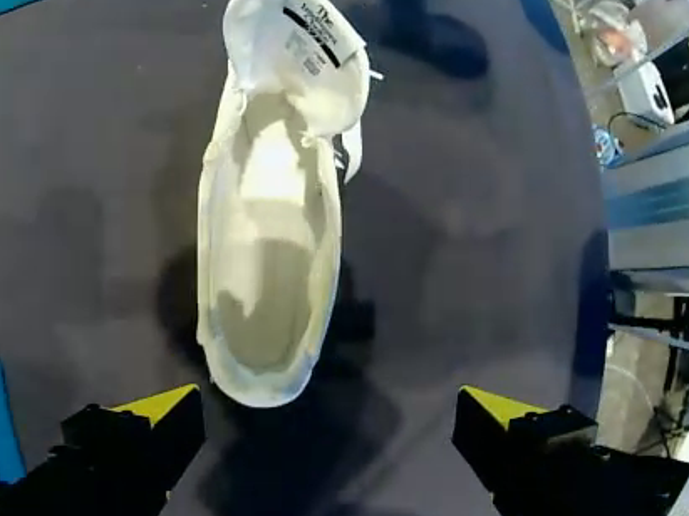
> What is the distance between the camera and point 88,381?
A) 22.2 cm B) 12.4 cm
A) 22.2 cm
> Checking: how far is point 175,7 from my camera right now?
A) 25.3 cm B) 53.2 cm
A) 25.3 cm
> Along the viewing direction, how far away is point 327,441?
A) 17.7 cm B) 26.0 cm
B) 26.0 cm
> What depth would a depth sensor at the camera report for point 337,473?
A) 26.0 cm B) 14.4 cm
A) 26.0 cm
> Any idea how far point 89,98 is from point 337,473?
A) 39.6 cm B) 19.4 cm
A) 39.6 cm
